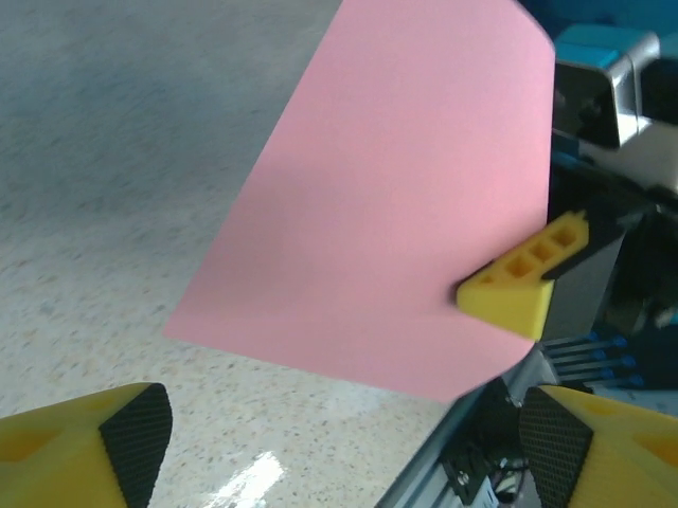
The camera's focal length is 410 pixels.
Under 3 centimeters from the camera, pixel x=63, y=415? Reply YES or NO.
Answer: NO
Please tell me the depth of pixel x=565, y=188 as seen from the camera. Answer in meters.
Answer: Roughly 0.200 meters.
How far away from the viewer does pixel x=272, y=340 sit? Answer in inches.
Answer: 7.5 inches.
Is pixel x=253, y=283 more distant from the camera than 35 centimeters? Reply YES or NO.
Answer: NO
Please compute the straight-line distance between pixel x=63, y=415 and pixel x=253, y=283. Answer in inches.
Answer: Somewhere around 3.8 inches.
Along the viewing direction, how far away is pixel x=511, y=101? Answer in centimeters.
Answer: Around 13.9 centimeters.
